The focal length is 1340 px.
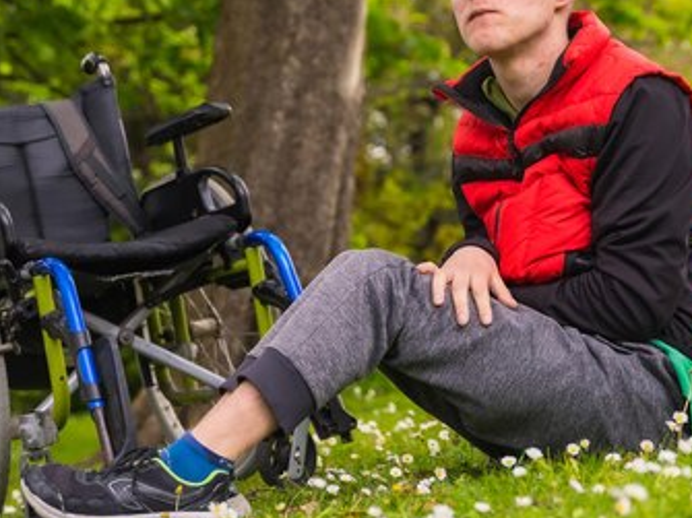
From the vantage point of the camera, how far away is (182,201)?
4718 mm

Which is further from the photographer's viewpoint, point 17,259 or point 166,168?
point 166,168

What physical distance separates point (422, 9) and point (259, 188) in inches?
381

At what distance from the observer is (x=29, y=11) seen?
8.47 metres

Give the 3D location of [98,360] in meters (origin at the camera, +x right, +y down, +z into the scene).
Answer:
(-0.75, 0.31, 4.08)

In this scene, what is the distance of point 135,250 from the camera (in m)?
4.08

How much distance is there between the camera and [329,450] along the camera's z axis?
5418mm

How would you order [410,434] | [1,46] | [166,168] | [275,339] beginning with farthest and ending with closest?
[166,168] > [1,46] > [410,434] > [275,339]

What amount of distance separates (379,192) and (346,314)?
1301 centimetres

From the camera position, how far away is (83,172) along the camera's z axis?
497 cm

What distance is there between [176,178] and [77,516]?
1783 mm

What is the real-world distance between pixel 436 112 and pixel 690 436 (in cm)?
1299

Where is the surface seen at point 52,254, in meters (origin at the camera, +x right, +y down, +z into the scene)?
(-0.86, -0.01, 3.95)

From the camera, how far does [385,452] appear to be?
477 cm

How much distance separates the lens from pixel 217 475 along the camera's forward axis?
10.3 feet

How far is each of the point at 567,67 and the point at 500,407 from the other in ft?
3.06

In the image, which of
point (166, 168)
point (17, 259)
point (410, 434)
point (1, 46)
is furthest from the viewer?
point (166, 168)

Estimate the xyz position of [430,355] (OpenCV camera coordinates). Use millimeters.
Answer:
(203, 232, 3212)

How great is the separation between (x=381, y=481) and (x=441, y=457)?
0.44m

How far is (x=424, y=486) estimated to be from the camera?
336cm

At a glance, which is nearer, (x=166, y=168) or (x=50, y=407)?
(x=50, y=407)

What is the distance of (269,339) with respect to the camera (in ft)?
10.2

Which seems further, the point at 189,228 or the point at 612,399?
the point at 189,228
